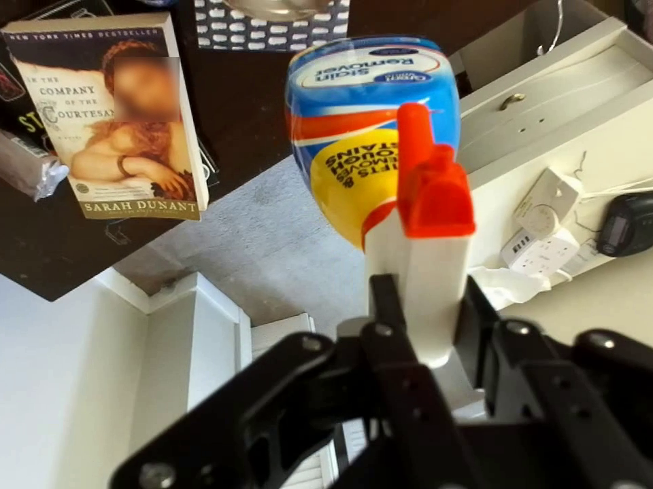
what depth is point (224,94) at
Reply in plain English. Around 20.9 in.
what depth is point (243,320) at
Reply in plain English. Around 82.9 in.
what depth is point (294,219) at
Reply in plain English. Around 71.2 in.
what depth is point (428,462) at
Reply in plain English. Around 2.9 in.
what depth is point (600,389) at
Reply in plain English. Around 4.5 in.
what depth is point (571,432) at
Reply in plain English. Around 3.2 in.
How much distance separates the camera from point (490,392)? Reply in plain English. About 5.2 in from the camera.
